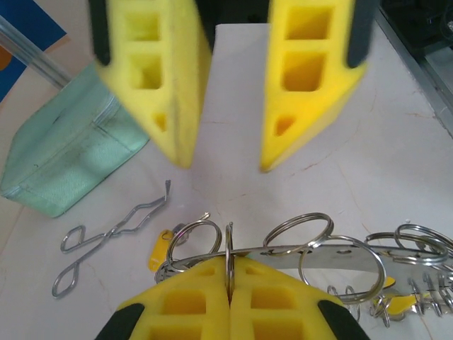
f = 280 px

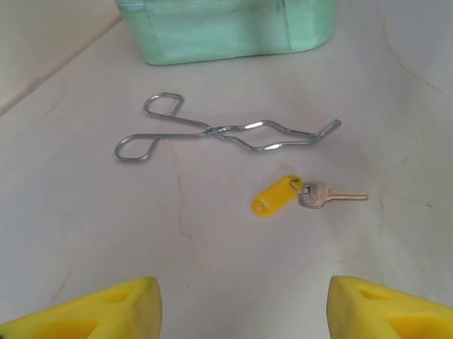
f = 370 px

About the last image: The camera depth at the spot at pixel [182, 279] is 11.2 inches.
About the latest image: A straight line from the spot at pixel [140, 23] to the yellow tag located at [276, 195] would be 10.7 inches long.
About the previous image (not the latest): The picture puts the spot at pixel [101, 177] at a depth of 18.3 inches.
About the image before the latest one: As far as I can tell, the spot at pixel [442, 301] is 6.8 inches from the camera.
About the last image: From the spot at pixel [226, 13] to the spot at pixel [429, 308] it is 15.2 inches.
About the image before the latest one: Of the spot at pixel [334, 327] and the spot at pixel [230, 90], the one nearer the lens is the spot at pixel [334, 327].
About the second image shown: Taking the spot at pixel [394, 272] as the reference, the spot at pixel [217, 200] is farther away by 2.9 inches.
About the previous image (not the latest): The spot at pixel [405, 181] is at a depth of 9.1 inches.
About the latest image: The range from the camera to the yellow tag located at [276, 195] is 12.1 inches.
